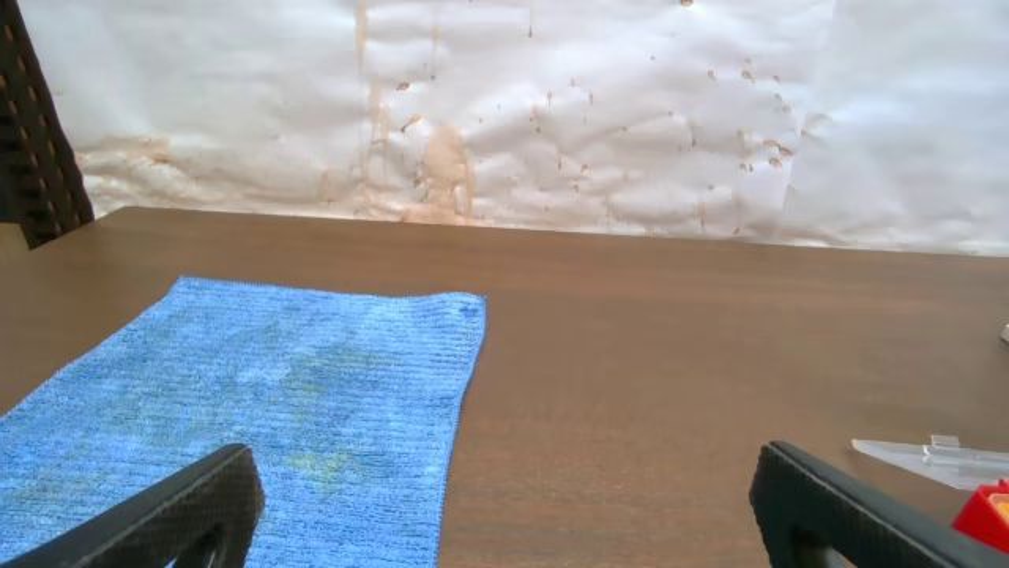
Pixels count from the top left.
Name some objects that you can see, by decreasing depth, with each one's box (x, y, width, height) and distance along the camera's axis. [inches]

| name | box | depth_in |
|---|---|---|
| white paper sheet | [22, 0, 810, 240] | 21.9 |
| white paper sheet | [777, 0, 232, 254] | 21.6 |
| blue towel | [0, 278, 486, 288] | 13.6 |

